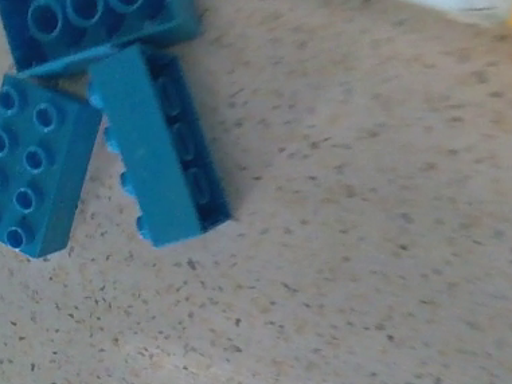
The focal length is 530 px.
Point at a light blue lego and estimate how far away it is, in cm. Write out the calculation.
Location: (139, 85)
Edge pixels: (123, 50), (189, 236)
Apparent size = sqrt((189 - 123)**2 + (236 - 50)**2) = 197 px
True size ~ 6.2 cm
Depth = focal length * true size / apparent size = 530 * 6.2 / 197 = 16.7 cm
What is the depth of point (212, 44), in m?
0.19
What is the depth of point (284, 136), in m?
0.19
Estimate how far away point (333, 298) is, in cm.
20.0
